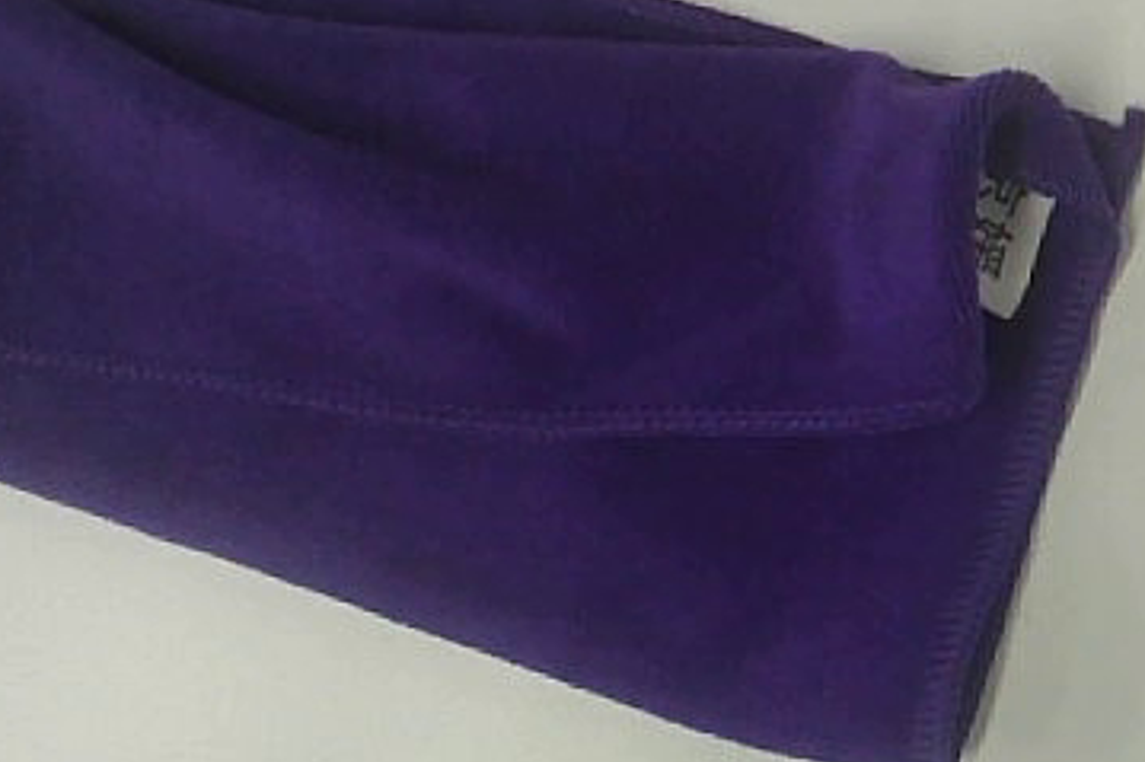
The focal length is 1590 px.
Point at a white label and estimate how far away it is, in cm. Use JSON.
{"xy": [1003, 234], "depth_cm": 28.8}
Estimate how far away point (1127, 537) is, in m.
0.291
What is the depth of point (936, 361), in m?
0.289
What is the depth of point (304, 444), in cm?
30.1
